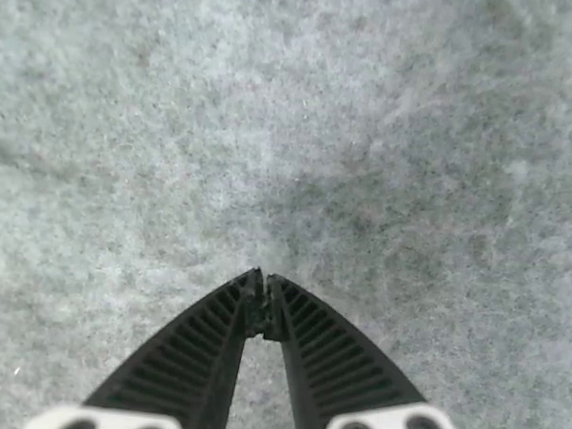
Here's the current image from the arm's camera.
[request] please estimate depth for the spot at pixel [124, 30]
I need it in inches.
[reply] About 5.3 inches.
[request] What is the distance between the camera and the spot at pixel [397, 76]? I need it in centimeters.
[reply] About 13.2 centimeters.
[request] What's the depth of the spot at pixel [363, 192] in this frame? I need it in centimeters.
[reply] About 13.5 centimeters.
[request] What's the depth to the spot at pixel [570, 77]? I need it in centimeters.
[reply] About 12.8 centimeters.
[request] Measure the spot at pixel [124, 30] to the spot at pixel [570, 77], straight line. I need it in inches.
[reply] About 5.5 inches.
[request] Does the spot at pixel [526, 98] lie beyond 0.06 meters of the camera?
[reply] Yes.
